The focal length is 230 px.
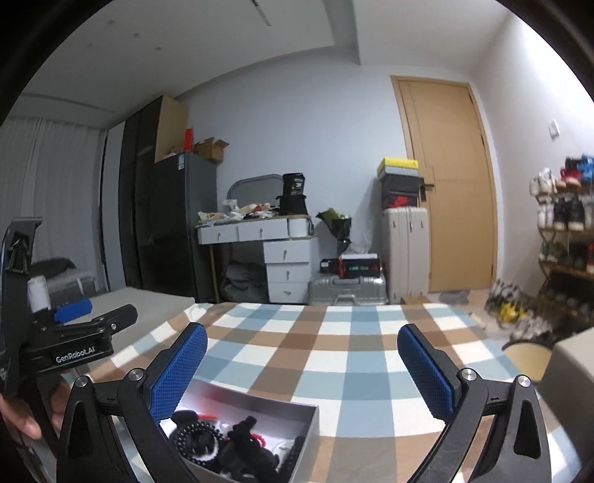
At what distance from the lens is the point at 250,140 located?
200.5cm

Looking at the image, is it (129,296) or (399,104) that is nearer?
(129,296)

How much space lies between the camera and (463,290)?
1.74 m

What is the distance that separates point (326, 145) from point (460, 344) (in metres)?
1.93

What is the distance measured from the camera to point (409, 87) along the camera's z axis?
5.168ft

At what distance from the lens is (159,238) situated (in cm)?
186.7

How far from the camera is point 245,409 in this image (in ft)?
0.62

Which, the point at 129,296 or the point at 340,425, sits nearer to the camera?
the point at 340,425

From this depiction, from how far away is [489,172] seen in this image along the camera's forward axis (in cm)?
151.1

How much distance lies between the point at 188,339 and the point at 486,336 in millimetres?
472

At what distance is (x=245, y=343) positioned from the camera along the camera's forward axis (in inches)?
16.25

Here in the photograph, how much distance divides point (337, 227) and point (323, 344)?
1.41 metres

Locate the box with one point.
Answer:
(297,427)

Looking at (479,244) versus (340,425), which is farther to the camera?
(479,244)

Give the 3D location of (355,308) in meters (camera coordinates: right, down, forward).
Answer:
(0.130, 0.126, 0.559)

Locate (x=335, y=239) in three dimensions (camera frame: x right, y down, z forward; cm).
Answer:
(26.3, -16.1, 190.3)

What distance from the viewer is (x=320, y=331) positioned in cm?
45.2

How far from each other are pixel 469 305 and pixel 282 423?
1801 mm
